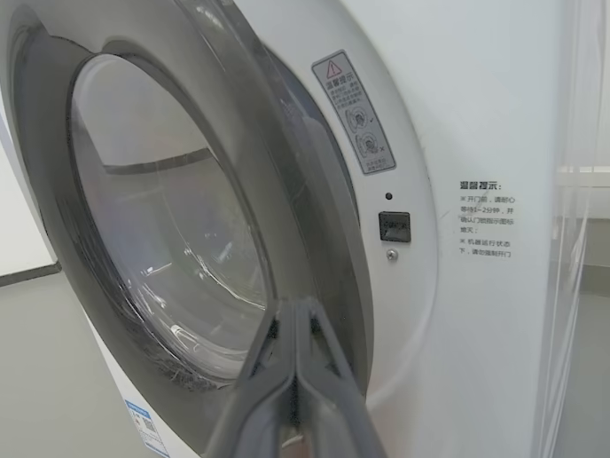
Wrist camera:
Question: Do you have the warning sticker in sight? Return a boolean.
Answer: true

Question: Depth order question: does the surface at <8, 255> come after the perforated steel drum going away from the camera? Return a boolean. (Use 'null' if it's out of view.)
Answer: null

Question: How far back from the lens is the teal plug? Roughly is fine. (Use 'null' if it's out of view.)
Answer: null

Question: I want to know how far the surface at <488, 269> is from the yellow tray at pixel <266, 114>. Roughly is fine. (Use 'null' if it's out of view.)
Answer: null

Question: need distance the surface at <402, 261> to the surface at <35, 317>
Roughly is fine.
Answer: approximately 158 cm

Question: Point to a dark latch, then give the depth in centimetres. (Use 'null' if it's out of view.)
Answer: <394, 228>, 32 cm

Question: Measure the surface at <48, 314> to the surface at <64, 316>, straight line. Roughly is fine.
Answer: approximately 9 cm

